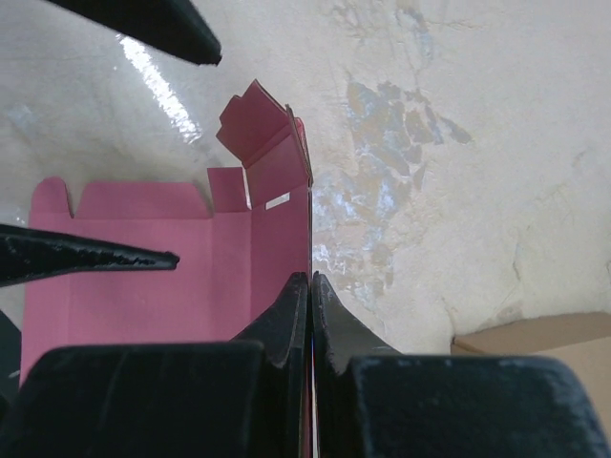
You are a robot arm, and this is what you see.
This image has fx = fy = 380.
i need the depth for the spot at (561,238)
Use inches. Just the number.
13.7

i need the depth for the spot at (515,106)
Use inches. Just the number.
13.0

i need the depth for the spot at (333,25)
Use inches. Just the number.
10.8

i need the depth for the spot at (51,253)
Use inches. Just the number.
3.4

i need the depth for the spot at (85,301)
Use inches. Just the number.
8.2

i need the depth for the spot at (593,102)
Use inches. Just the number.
14.3

